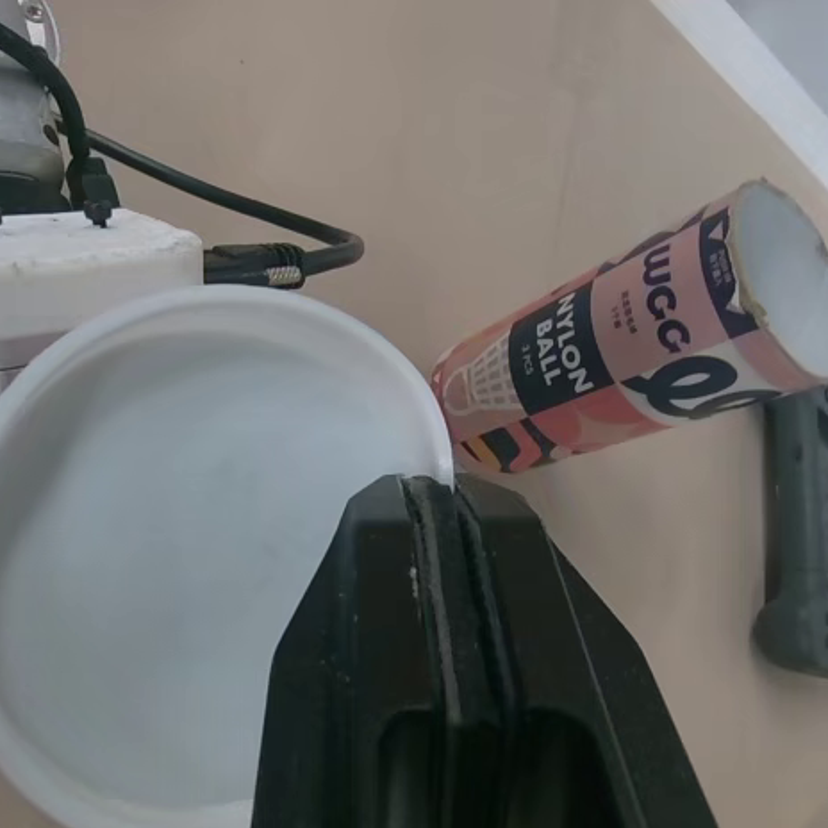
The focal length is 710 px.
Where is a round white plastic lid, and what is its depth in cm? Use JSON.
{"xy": [147, 498], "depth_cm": 10.2}
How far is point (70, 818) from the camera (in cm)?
8.3
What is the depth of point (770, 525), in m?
0.438
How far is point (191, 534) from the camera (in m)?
0.103
